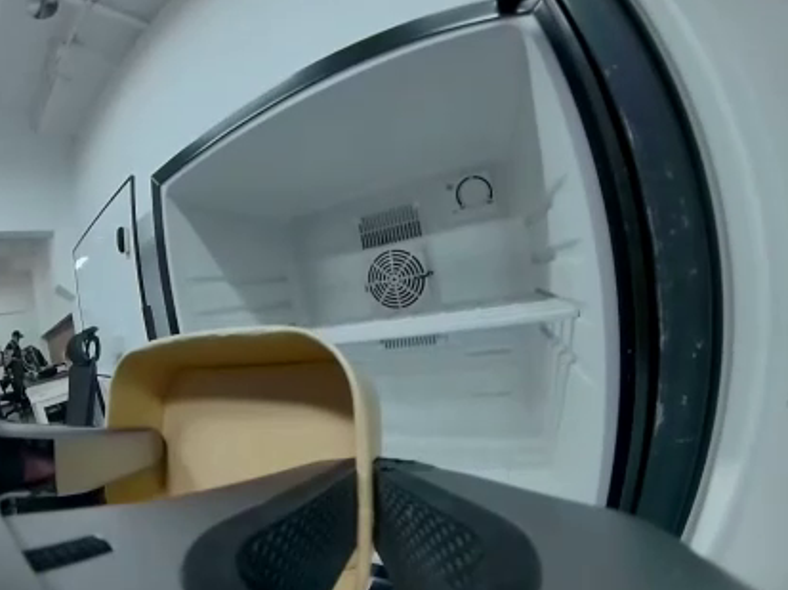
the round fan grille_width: 3.3 inches
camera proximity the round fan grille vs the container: the container
